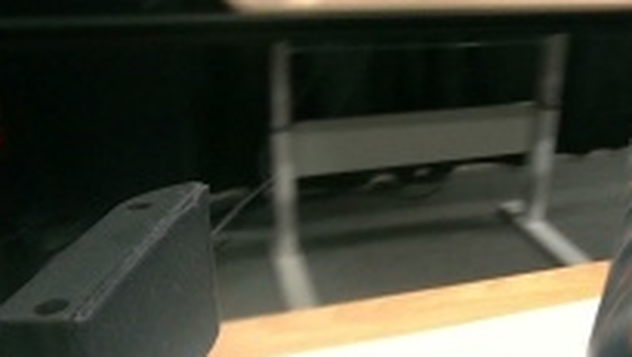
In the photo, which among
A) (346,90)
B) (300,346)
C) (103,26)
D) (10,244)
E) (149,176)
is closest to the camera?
(300,346)

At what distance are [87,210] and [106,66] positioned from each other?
440 millimetres

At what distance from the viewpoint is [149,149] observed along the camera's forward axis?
5.696 feet

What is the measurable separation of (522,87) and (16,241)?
5.276 ft

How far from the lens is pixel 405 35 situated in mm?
1167

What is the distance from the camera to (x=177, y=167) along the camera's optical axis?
1721mm

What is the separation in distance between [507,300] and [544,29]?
91.6 cm

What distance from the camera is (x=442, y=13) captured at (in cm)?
118.1

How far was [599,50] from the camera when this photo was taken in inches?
92.50

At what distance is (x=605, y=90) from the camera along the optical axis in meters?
2.42

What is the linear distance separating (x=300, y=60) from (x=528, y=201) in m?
0.80

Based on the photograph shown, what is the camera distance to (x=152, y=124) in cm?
169.8

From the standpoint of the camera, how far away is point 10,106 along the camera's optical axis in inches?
72.68

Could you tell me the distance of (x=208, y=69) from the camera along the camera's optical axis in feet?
6.45

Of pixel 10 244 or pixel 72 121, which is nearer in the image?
pixel 10 244

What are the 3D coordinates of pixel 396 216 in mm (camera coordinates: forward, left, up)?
(2107, -259, -123)

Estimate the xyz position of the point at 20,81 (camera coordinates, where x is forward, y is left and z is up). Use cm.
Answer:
(182.5, 72.2, 23.5)

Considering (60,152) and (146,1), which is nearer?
(146,1)

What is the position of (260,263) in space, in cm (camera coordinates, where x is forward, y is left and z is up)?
(187.6, 14.5, -23.6)

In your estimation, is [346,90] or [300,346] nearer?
[300,346]

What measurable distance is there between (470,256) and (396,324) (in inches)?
58.12

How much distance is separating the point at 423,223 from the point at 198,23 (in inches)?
46.40

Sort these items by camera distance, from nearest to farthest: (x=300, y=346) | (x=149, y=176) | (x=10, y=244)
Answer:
1. (x=300, y=346)
2. (x=10, y=244)
3. (x=149, y=176)
